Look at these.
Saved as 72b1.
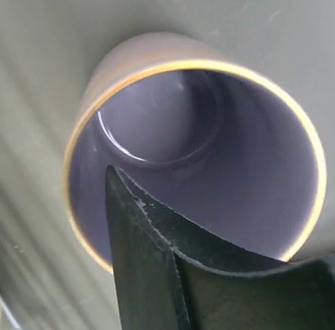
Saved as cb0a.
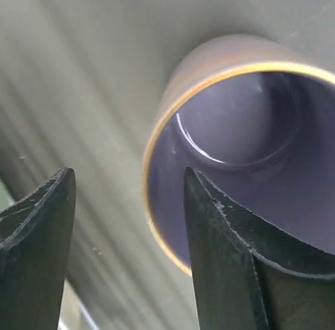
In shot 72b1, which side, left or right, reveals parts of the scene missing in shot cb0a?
right

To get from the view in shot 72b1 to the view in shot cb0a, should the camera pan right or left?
left

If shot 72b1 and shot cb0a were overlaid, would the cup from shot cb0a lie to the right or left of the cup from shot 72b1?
right

